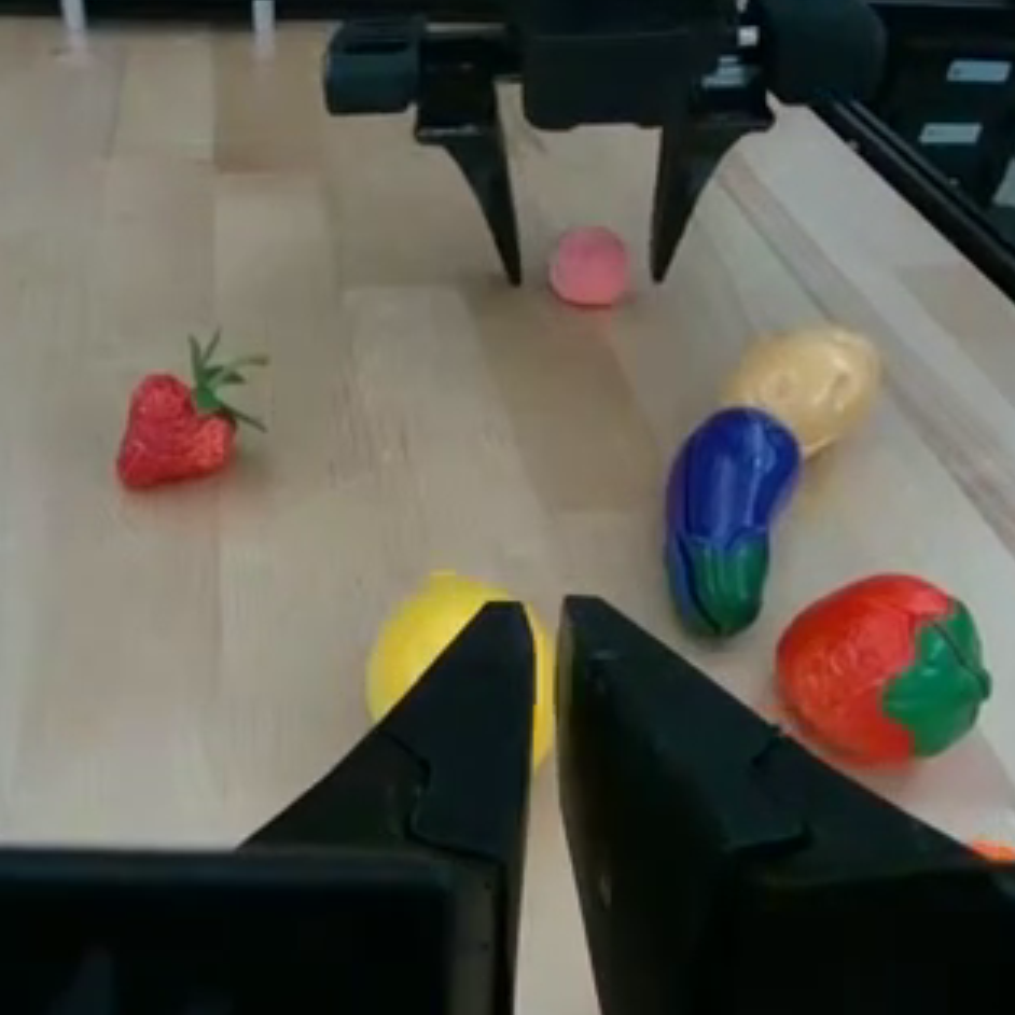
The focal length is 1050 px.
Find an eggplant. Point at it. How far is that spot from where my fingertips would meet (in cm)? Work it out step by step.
Where the fingertips would meet: pixel (536, 652), depth ≈ 11.0 cm
Eggplant: pixel (735, 470), depth ≈ 28.9 cm
Forward = object depth − fingertip depth = 28.9 − 11.0 = 17.9 cm
Right of the fingertips ≈ 7.2 cm
Down from the fingertips ≈ -1.9 cm
Straight-line distance = √(forward² + right² + down²) = √(17.9² + 7.2² + (-1.9)²) = 19.4 cm
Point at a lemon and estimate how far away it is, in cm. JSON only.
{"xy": [447, 589], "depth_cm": 23.9}
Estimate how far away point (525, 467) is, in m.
0.329
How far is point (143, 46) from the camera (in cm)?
57.1
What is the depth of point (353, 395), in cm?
35.0
